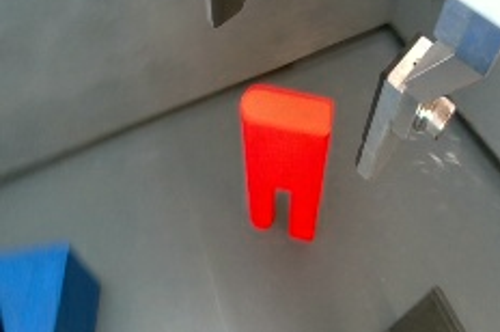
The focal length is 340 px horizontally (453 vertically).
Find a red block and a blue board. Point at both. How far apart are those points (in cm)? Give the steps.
Red block: at (285, 132), depth ~ 18.9 cm
Blue board: at (48, 302), depth ~ 19.3 cm
Difference across the image ~ 15.5 cm
Depth difference = 19.3 - 18.9 = 0.4 cm
Straight-line distance = sqrt(difference across the image**2 + depth difference**2) = sqrt(15.5**2 + 0.4**2) = 15.5 cm
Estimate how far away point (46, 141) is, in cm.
29.1
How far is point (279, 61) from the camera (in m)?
0.343
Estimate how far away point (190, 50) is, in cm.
31.7
